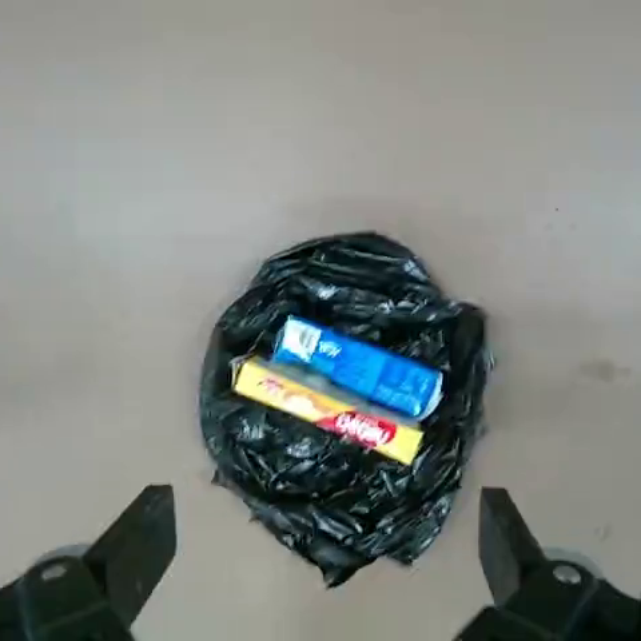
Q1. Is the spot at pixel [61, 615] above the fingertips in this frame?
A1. No.

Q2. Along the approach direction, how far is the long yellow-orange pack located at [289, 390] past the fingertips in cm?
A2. About 36.6 cm.

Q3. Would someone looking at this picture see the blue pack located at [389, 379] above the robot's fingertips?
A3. Yes.

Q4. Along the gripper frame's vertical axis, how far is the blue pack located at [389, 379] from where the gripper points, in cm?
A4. 5.6 cm down.

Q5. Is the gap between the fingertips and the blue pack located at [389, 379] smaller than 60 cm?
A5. Yes.

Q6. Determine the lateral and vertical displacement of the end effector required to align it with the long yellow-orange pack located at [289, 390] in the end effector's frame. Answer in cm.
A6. 6.8 cm to the left, then 6.0 cm down.

